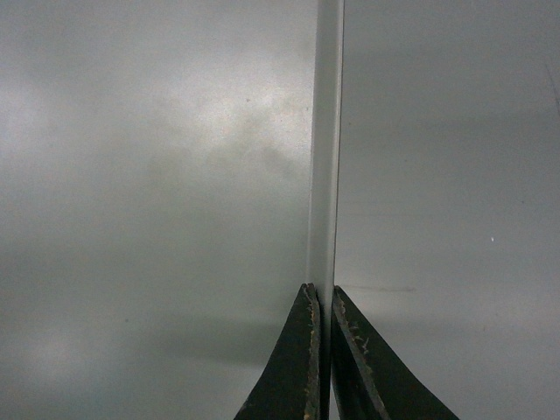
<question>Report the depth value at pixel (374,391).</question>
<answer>Approx. 6.3 cm.</answer>
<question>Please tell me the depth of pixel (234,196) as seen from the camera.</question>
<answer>Approx. 11.7 cm.</answer>
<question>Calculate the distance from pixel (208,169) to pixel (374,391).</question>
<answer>Approx. 8.6 cm.</answer>
